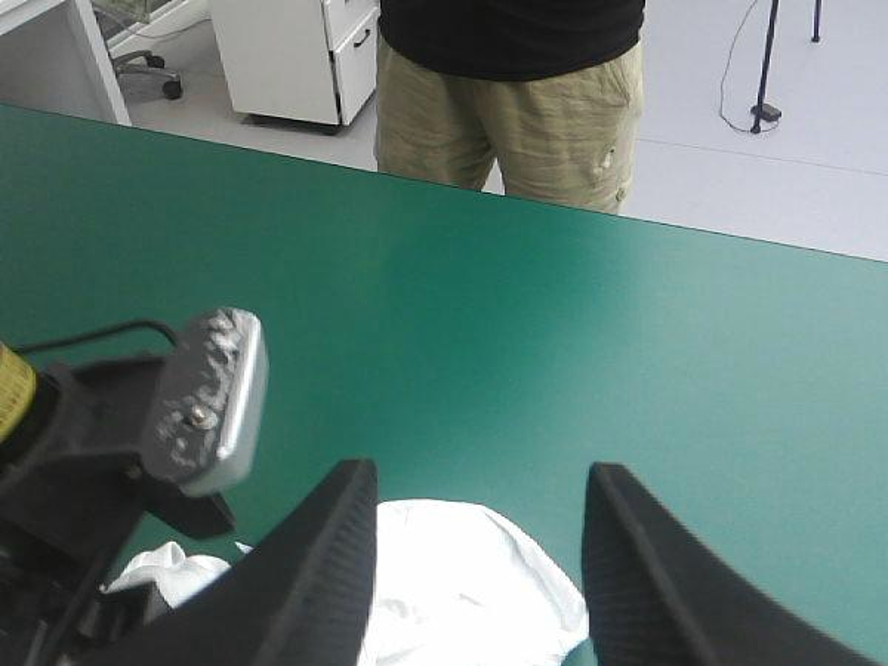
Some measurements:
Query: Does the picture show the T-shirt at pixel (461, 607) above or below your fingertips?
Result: below
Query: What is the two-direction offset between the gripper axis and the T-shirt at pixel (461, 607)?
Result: left 0.9 centimeters; down 25.4 centimeters
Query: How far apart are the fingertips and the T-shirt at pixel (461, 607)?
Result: 36.3 centimeters
